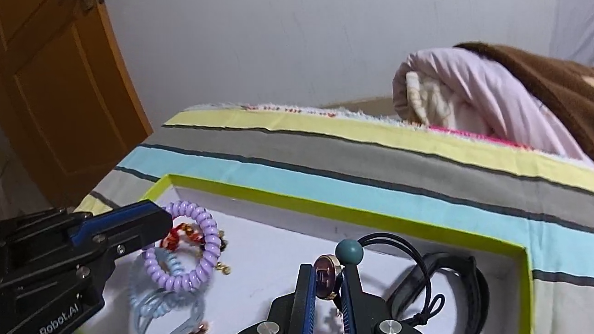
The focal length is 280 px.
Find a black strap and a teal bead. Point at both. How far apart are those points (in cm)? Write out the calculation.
Black strap: pixel (409, 288), depth: about 14.0 cm
Teal bead: pixel (349, 251), depth: about 12.6 cm
Offset in the image plane: about 4.1 cm
Depth offset = 14.0 - 12.6 = 1.4 cm
Total distance = sqrt(offset in the image plane^2 + depth offset^2) = sqrt(4.1^2 + 1.4^2) = 4.3 cm
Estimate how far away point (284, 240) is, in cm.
19.4
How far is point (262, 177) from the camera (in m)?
0.248
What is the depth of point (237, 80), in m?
1.104
